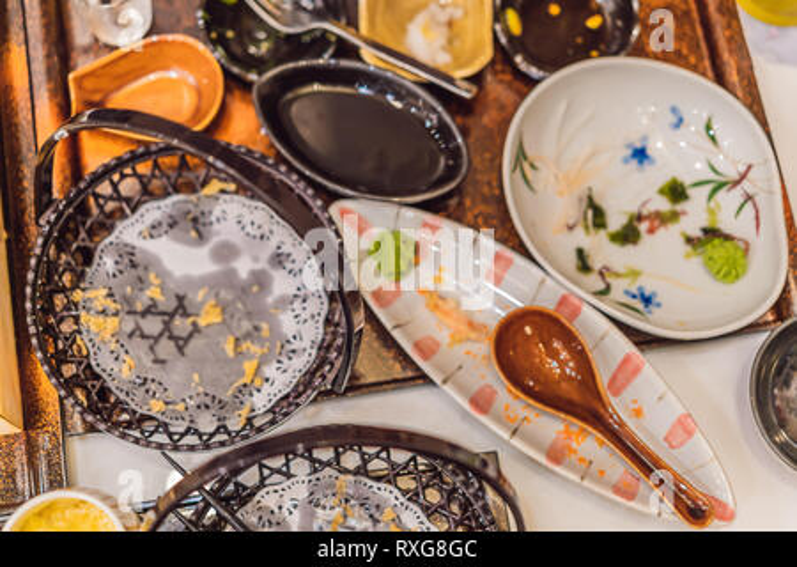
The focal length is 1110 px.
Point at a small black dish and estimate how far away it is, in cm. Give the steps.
Position in the image: (362, 130)
Edge pixels: (255, 87), (466, 172)
Apparent size = √((466 - 255)² + (172 - 87)²) = 227 px
Real size ≈ 12.5 cm
Distance = focal length · real size / apparent size = 1110 · 12.5 / 227 = 61.1 cm
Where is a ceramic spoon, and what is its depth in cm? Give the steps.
Position in the image: (580, 396)
Edge pixels: (503, 319), (709, 523)
Apparent size = √((709 - 503)² + (523 - 319)²) = 290 px
Real size ≈ 15.4 cm
Distance = focal length · real size / apparent size = 1110 · 15.4 / 290 = 58.9 cm
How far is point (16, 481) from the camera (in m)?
0.587
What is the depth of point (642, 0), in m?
0.644
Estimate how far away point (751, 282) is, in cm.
60.8
